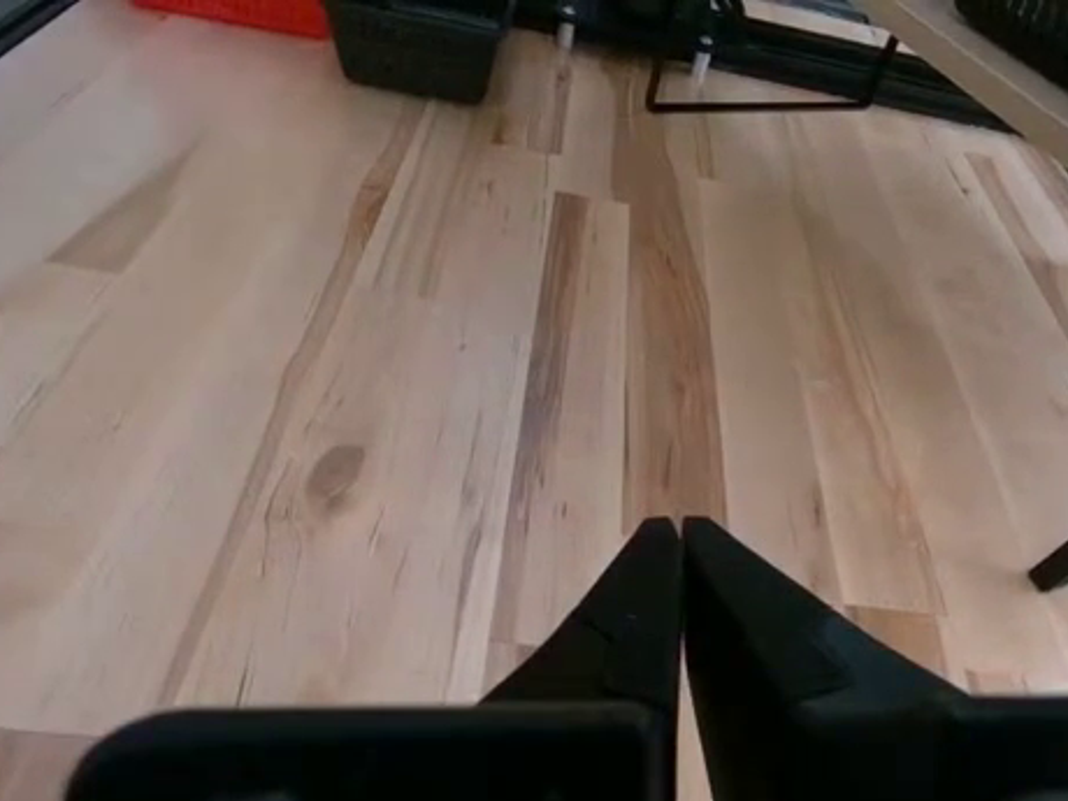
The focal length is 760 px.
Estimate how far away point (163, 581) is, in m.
0.244
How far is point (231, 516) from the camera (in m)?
0.263
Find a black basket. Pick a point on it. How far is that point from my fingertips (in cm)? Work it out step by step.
Where the fingertips would meet: at (687, 550), depth ≈ 10.9 cm
Black basket: at (416, 47), depth ≈ 45.4 cm
Forward = object depth - fingertip depth = 45.4 - 10.9 = 34.5 cm
Right of the fingertips ≈ -13.0 cm
Down from the fingertips ≈ -24.5 cm
Straight-line distance = √(forward² + right² + down²) = √(34.5² + (-13.0)² + (-24.5)²) = 44.3 cm
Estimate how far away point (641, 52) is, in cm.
59.0
